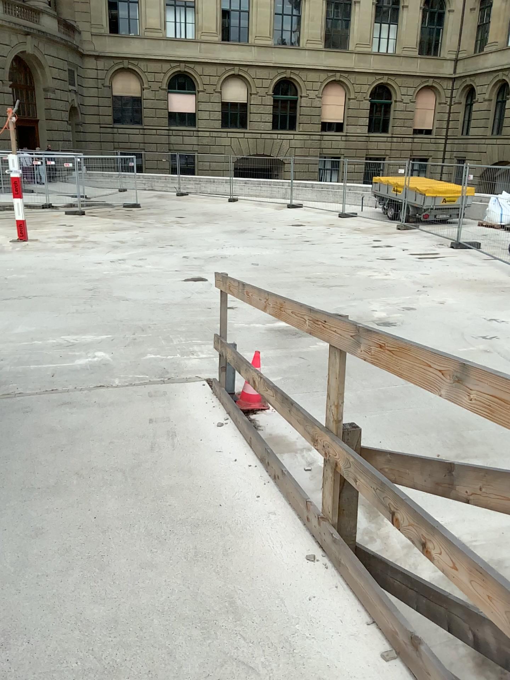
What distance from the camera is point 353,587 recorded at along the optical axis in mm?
2186

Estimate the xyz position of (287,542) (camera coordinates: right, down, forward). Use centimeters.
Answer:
(14, 95, 263)

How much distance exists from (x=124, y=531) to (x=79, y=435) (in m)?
1.37

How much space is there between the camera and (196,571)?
2.42m

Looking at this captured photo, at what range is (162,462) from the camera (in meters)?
3.50

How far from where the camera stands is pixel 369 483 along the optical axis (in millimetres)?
2049

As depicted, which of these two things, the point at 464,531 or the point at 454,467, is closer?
the point at 454,467

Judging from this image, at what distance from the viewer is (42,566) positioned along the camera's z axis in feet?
8.09

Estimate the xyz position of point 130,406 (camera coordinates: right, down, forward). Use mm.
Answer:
(-997, 542, 4484)

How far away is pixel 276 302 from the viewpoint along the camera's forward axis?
119 inches

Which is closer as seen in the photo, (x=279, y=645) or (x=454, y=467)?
(x=454, y=467)

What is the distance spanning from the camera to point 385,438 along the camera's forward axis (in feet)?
14.6

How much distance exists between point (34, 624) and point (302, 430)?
1317mm

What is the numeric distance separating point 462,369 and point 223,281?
2.63 metres

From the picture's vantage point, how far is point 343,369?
233 centimetres

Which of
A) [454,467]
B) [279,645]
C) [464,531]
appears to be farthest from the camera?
[464,531]

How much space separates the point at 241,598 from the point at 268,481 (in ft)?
3.37

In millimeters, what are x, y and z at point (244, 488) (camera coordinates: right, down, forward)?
(-66, 842, 3162)

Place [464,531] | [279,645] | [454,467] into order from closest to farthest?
[454,467] < [279,645] < [464,531]

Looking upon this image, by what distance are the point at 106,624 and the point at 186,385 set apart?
296 centimetres

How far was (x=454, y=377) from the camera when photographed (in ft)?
5.06

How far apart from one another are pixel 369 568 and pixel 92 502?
59.9 inches
